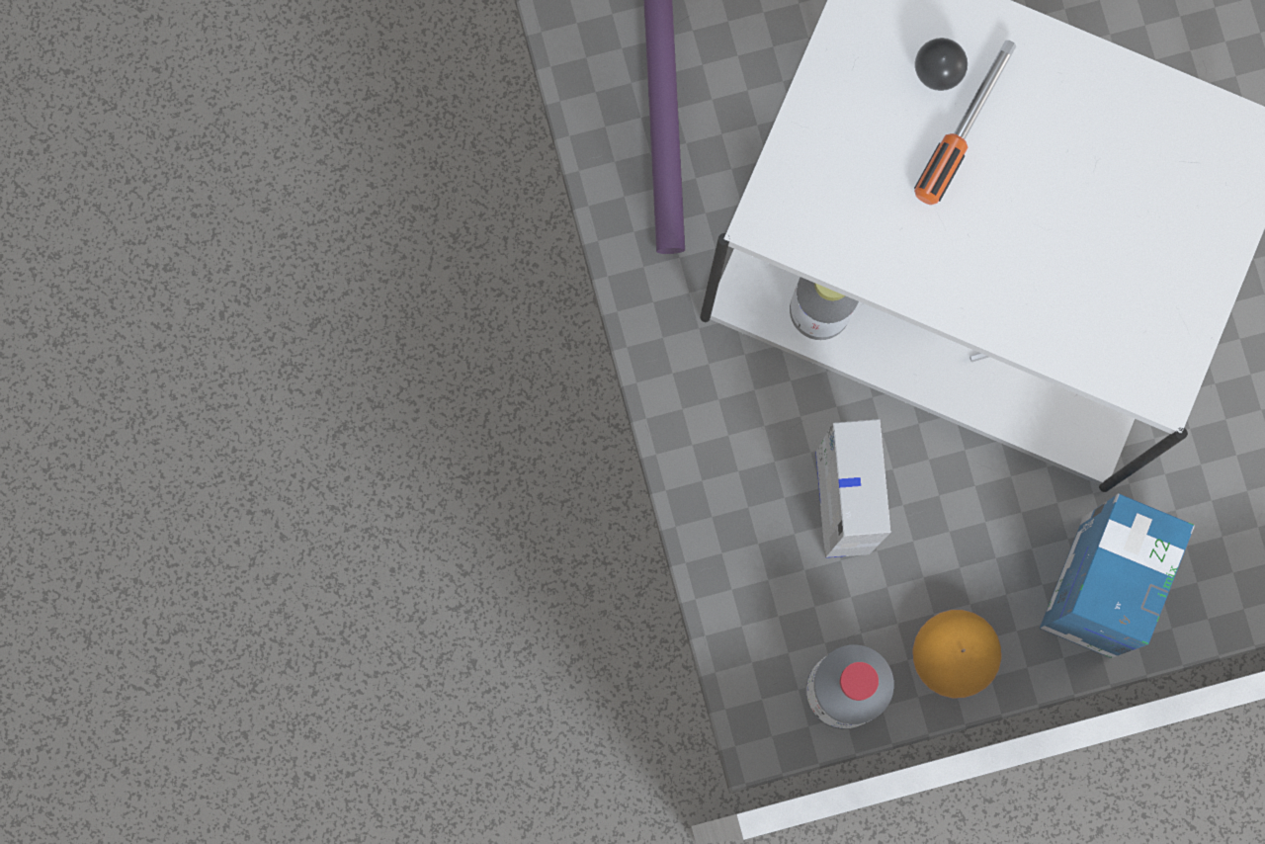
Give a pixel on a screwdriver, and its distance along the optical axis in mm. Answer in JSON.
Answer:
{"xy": [956, 141], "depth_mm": 2172}

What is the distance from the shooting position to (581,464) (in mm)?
3198

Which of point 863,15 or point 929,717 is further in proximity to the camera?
point 929,717

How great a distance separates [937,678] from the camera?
2397 mm

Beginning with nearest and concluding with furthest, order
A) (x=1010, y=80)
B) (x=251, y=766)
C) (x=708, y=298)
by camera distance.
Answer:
(x=1010, y=80) < (x=708, y=298) < (x=251, y=766)

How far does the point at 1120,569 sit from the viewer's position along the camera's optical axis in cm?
230.4

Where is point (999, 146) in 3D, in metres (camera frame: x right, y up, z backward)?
(0.277, 0.208, -2.194)

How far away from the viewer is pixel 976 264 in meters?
2.180

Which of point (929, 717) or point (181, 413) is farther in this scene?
point (181, 413)

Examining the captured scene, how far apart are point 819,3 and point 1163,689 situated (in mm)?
1006

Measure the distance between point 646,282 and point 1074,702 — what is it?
924 mm

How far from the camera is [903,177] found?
7.181 ft

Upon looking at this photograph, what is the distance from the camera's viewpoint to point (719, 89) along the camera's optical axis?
2525mm

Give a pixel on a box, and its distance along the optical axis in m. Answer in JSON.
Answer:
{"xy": [853, 488], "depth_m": 2.302}

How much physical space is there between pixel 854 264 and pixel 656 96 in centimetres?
38.7

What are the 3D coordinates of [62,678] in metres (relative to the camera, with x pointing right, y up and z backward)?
(-0.619, -0.278, -3.153)

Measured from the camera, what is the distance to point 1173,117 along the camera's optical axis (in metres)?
2.200

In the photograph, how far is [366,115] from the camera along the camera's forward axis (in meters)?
3.252

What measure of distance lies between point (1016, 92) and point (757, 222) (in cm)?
22.2
